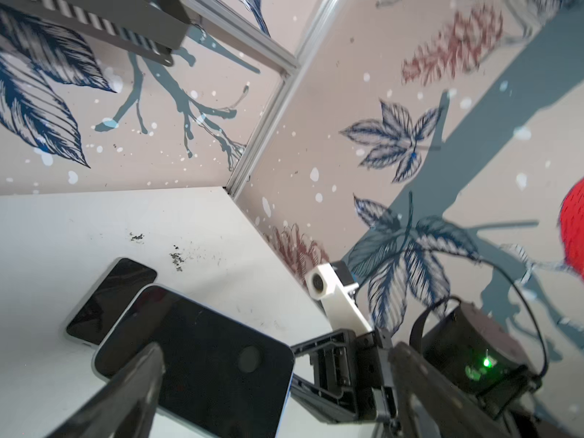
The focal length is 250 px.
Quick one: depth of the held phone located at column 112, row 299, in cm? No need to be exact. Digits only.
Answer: 38
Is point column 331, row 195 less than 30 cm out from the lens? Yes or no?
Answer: no
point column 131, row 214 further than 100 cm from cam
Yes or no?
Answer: no
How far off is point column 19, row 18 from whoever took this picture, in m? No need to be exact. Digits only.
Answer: 0.30
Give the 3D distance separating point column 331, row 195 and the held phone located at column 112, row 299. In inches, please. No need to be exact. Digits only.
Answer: 21
